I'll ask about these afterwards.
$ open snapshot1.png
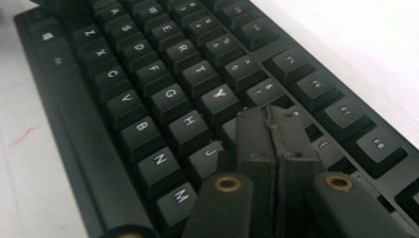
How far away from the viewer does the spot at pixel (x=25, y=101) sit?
0.185 m
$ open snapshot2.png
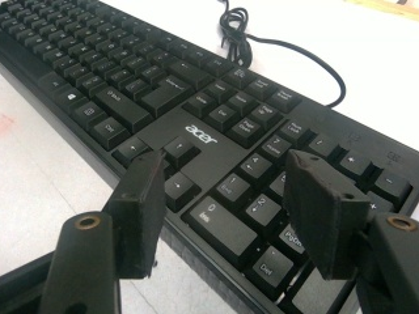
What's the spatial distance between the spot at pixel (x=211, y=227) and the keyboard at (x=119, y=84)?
0.130 m
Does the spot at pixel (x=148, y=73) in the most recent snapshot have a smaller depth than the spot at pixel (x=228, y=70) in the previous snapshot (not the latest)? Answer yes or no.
no
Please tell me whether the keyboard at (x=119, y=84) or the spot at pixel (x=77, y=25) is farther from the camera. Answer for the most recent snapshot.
the spot at pixel (x=77, y=25)
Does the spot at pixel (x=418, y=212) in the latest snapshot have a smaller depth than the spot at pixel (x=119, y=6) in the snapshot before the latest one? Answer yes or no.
yes
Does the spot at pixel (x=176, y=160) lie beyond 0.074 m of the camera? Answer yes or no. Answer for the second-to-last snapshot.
yes
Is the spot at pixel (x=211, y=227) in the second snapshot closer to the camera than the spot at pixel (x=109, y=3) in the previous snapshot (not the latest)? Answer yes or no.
yes
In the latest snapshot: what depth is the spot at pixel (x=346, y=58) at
0.269 m
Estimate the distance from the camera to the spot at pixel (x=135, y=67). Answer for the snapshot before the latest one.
0.165 m
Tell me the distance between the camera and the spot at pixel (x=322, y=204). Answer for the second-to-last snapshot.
0.064 m
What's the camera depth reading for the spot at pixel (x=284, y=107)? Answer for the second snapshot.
0.187 m
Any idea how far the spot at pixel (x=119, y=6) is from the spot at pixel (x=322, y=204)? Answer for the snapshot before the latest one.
0.173 m
